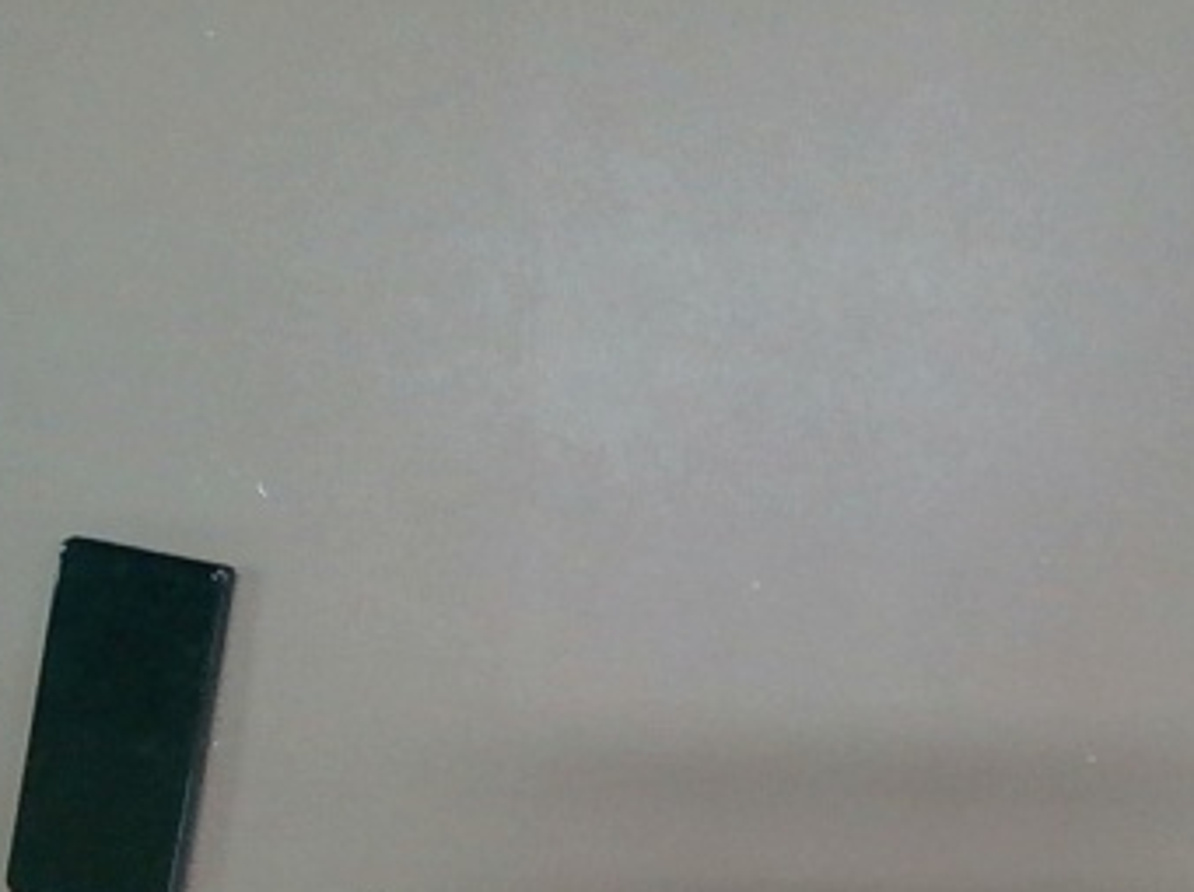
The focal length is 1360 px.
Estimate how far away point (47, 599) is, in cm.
57.7
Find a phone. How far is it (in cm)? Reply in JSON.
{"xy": [124, 732], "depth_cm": 57.1}
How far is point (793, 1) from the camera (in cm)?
54.7
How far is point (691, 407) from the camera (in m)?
0.564
